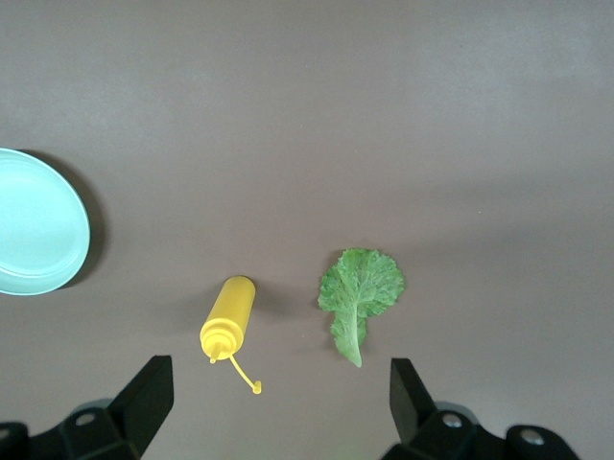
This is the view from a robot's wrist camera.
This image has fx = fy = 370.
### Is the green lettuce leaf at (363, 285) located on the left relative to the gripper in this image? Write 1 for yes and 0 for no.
0

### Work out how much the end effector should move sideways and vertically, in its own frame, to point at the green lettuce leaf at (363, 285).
Shift 9.0 centimeters right and 5.7 centimeters down.

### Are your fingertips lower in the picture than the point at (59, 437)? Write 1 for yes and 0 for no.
0.

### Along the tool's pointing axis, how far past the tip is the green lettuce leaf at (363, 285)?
The green lettuce leaf at (363, 285): 35.4 centimeters.

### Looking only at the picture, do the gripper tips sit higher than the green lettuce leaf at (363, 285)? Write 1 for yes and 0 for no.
0.

